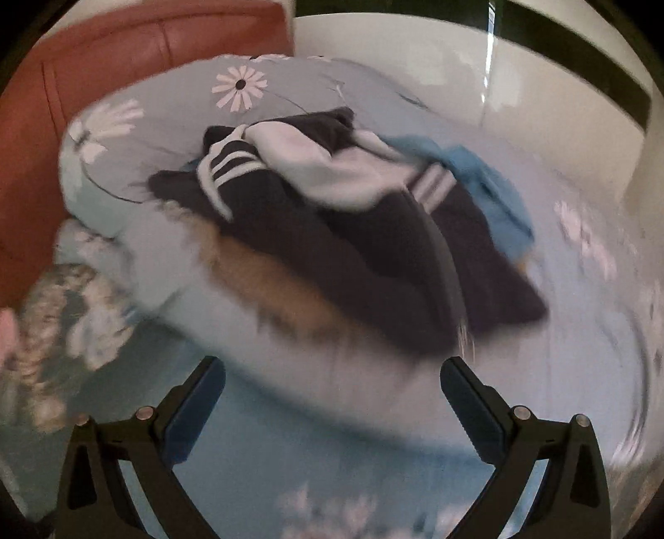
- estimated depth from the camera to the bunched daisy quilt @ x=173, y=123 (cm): 33.7
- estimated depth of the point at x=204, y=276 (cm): 22.1
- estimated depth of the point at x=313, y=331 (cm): 20.5
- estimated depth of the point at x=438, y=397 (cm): 18.1
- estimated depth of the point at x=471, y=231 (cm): 22.8
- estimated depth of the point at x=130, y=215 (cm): 24.4
